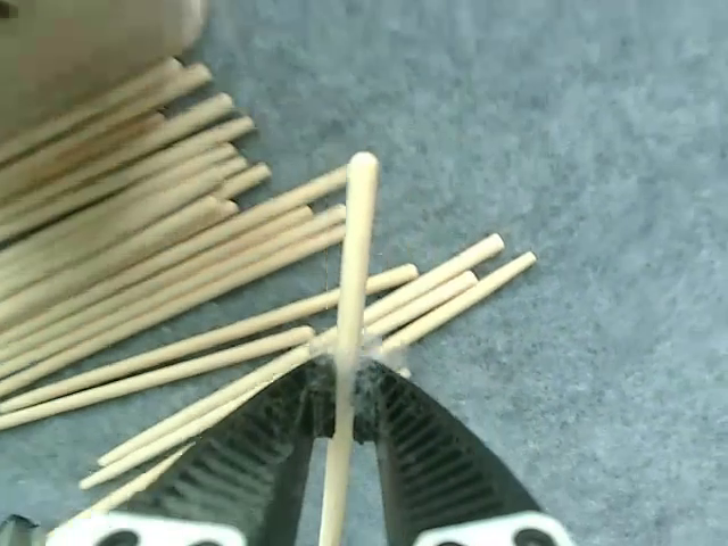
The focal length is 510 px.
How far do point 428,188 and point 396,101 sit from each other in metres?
0.031

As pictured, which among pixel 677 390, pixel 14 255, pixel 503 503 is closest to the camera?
pixel 503 503

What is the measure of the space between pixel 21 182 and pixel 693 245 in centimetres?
24.1

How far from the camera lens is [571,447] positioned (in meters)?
0.191

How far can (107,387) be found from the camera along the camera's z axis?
0.694 feet

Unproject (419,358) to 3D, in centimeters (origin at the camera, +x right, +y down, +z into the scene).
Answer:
(1.6, 3.2, 19.3)

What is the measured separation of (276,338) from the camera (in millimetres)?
196

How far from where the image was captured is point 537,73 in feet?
0.537

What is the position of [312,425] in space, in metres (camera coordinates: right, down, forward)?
(-0.014, 0.033, 0.109)

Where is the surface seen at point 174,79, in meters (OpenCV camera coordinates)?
(-0.069, -0.067, 0.176)

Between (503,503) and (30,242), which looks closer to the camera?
(503,503)

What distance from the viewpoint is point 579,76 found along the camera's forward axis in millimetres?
162

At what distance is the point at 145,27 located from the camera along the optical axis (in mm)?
160

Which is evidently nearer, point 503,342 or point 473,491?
point 473,491

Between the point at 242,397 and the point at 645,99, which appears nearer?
the point at 645,99

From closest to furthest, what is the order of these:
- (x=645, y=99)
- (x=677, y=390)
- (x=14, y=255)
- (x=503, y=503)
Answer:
(x=503, y=503) < (x=645, y=99) < (x=677, y=390) < (x=14, y=255)

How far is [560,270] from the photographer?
17.8 cm

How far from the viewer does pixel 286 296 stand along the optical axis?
19.6cm

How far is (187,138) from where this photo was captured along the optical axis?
0.607ft

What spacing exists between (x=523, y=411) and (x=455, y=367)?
30 mm

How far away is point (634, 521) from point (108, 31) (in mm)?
244

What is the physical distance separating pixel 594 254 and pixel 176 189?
14.8cm

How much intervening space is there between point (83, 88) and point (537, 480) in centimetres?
21.7
